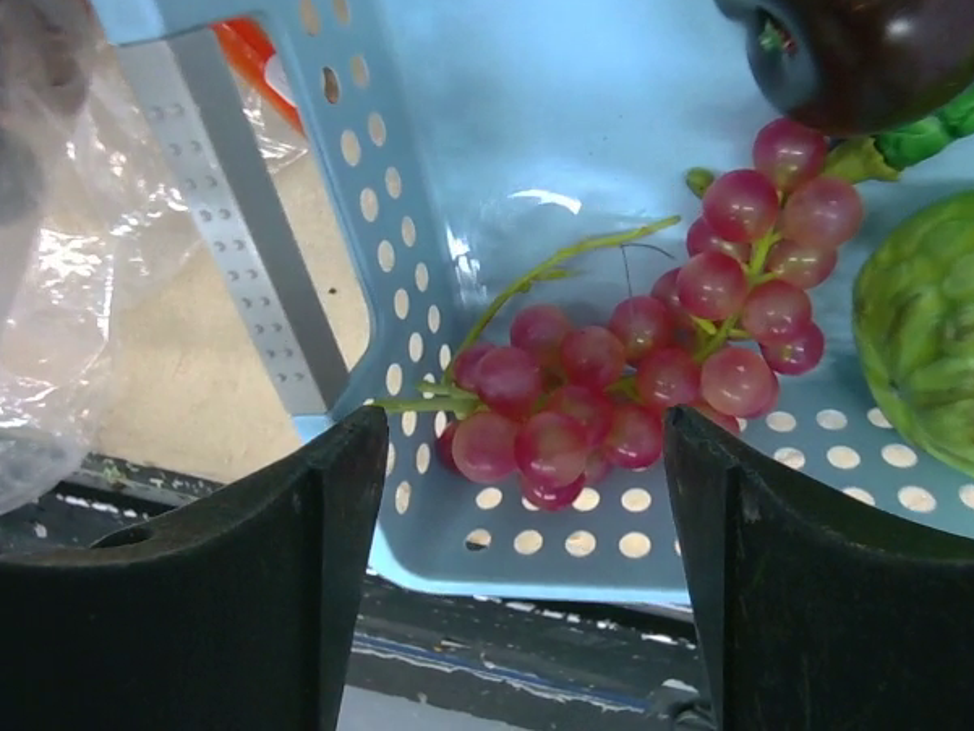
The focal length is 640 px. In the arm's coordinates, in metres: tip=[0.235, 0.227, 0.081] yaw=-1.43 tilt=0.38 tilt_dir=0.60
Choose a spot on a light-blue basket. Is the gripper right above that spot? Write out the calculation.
Light-blue basket: pixel (498, 75)
Where the gripper would land: (540, 365)
Offset right in the picture ≈ -0.018 m
Offset up in the picture ≈ 0.065 m
Picture right, in the arm's axes = (cos(yaw), sin(yaw)) = (cos(-1.43), sin(-1.43)) = (0.140, -0.990)
Picture up, in the arm's axes = (-sin(yaw), cos(yaw)) = (0.990, 0.140)
Move = offset right × picture right + offset up × picture up = -0.018 × (0.140, -0.990) + 0.065 × (0.990, 0.140) = (0.062, 0.027) m
Goal = tip + move = (0.235, 0.227) + (0.062, 0.027) = (0.297, 0.254) m
Distance to move = √(0.062² + 0.027²) = 0.068 m
Lined up (within 0.02 m)? 0.068 ≥ 0.02, so no
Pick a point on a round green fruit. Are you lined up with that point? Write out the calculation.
Round green fruit: pixel (945, 297)
Where the gripper would land: (540, 365)
Offset right in the picture ≈ 0.092 m
Offset up in the picture ≈ 0.027 m
Picture right, in the arm's axes = (cos(yaw), sin(yaw)) = (cos(-1.43), sin(-1.43)) = (0.140, -0.990)
Picture up, in the arm's axes = (-sin(yaw), cos(yaw)) = (0.990, 0.140)
Move = offset right × picture right + offset up × picture up = 0.092 × (0.140, -0.990) + 0.027 × (0.990, 0.140) = (0.040, -0.087) m
Goal = tip + move = (0.235, 0.227) + (0.040, -0.087) = (0.275, 0.140) m
Distance to move = √(0.040² + (-0.087)²) = 0.096 m
Lined up (within 0.02 m)? 0.096 ≥ 0.02, so no
